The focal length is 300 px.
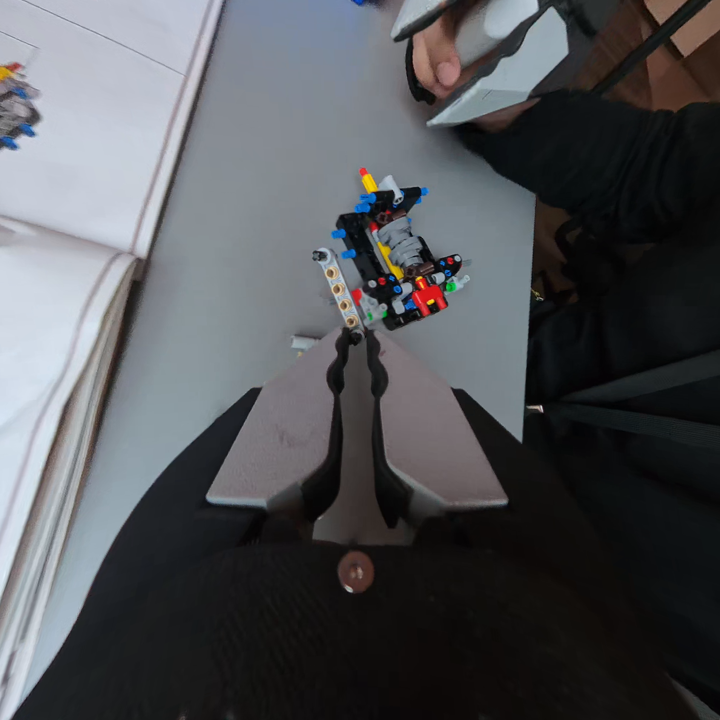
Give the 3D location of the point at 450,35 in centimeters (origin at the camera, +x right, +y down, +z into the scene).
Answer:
(5.8, -21.0, 19.6)

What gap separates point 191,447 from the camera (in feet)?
0.25

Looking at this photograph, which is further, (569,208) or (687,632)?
(569,208)

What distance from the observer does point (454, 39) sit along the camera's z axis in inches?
7.81

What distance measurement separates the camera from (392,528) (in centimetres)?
18.1

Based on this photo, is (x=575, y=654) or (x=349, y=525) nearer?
(x=575, y=654)

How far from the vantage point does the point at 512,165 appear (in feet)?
1.05

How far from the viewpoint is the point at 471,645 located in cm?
4.3

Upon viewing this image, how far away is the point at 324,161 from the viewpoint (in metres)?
0.23

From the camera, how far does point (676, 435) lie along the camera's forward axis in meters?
0.22

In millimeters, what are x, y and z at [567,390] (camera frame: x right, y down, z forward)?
(204, 30, 300)

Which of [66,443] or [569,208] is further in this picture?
[569,208]

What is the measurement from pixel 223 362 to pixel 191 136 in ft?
0.47

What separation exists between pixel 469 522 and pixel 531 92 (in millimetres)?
216

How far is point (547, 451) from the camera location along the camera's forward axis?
0.983 feet

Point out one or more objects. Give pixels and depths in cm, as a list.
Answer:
- grey table [252,154]: 20.1 cm
- lego assembly [397,264]: 20.7 cm

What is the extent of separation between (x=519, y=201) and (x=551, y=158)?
4.6cm

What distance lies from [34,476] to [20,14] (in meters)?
0.23
